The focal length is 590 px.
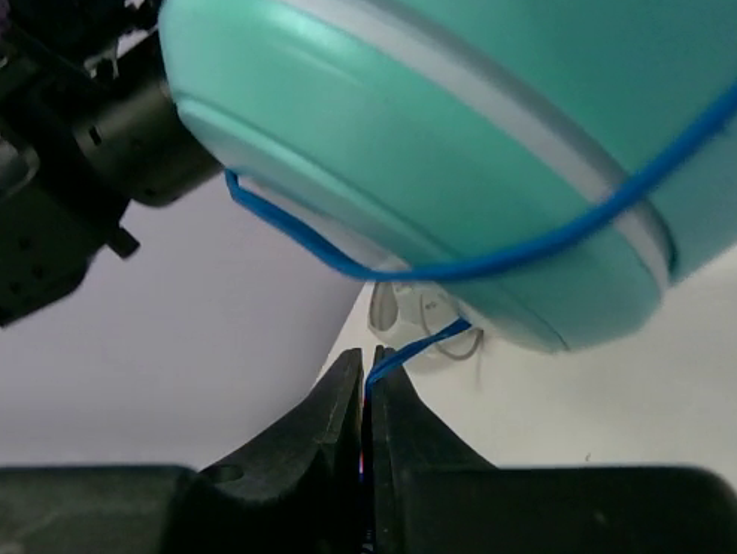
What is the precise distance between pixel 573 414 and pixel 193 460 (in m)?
0.557

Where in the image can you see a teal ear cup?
(507, 88)

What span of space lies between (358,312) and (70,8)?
53.9 cm

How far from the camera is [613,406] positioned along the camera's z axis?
33.1 centimetres

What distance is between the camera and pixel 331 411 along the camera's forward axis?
0.100m

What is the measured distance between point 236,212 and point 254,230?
0.031 meters

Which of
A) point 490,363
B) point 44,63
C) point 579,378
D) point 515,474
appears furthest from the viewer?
point 490,363

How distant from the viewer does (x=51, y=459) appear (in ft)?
2.316

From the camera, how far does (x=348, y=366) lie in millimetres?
129

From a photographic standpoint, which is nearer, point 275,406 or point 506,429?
point 506,429

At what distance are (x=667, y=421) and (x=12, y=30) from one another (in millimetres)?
330

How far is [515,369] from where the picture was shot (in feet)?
1.379

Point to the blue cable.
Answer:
[418,348]

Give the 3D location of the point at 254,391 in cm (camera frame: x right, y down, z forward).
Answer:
(-14.8, 15.0, 77.2)

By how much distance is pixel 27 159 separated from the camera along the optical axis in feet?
0.715

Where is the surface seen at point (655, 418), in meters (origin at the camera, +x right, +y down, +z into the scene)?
(0.153, 0.075, 0.305)

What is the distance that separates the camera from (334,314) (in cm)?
79.0

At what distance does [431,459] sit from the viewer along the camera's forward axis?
0.258 ft

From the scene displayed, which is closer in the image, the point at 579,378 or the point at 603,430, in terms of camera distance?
the point at 603,430
